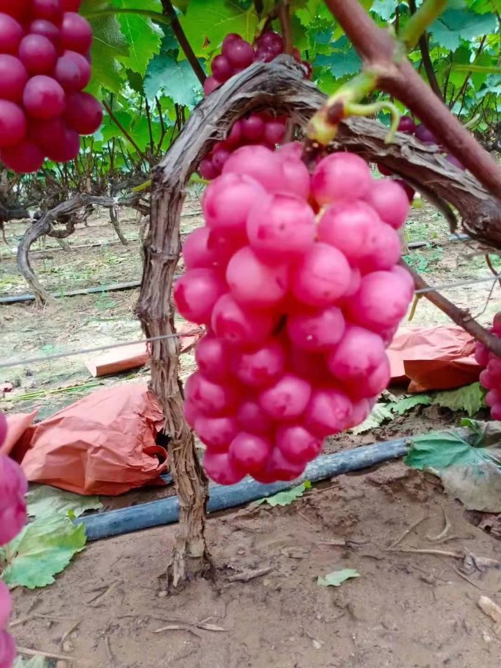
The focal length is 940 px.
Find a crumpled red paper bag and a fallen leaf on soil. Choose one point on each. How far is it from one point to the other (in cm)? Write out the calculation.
Crumpled red paper bag: at (99, 444), depth ≈ 115.3 cm
Fallen leaf on soil: at (59, 502), depth ≈ 114.6 cm
Offset in the image plane ≈ 8.5 cm
Depth offset = 115.3 - 114.6 = 0.7 cm
Total distance = sqrt(offset in the image plane^2 + depth offset^2) = sqrt(8.5^2 + 0.7^2) = 8.5 cm
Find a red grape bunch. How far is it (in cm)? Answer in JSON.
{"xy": [289, 306], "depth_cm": 56.3}
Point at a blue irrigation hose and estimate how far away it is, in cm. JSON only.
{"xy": [238, 491], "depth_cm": 106.7}
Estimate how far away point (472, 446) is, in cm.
108.0
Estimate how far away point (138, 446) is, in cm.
117.0
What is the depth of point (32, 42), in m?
0.643
